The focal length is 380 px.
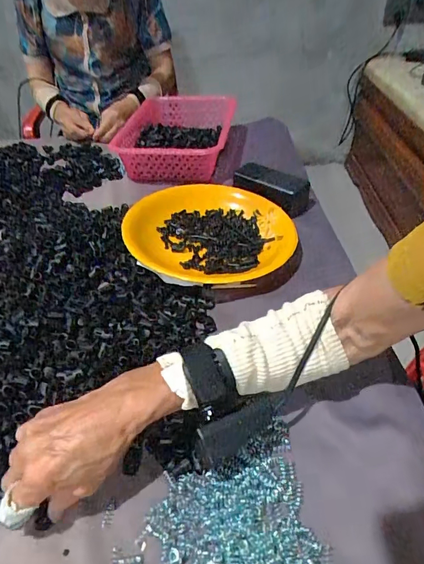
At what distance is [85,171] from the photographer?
0.770 meters

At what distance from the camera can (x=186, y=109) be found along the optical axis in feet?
2.922

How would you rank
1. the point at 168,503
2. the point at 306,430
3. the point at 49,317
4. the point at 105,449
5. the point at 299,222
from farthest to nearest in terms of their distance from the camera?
the point at 299,222
the point at 49,317
the point at 306,430
the point at 168,503
the point at 105,449

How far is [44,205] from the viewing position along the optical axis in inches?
26.29

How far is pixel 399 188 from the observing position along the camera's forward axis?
1400mm

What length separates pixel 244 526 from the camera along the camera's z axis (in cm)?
30.0

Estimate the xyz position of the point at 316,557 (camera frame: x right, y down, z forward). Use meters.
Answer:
(0.078, 0.206, 0.287)

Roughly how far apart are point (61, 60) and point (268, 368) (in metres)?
1.074

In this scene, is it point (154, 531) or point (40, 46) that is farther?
point (40, 46)

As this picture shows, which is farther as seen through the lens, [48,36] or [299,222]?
[48,36]

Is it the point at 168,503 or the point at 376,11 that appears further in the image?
the point at 376,11

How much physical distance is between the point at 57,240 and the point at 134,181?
26.1cm

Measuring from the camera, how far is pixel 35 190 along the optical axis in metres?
0.718

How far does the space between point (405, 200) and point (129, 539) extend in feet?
4.749

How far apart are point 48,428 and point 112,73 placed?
98.0 centimetres

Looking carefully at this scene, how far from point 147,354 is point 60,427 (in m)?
0.136

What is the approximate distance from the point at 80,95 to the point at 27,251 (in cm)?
70.1

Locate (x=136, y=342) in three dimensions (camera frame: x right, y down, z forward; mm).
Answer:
(-84, 67, 425)

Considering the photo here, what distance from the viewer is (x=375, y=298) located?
306mm

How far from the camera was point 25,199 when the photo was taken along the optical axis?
2.260 ft

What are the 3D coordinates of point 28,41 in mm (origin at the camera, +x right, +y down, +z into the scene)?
(-495, -650, 1035)

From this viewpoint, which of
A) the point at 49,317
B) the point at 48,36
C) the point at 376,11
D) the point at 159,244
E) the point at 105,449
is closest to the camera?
the point at 105,449

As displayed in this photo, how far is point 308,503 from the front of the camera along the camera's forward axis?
1.042ft
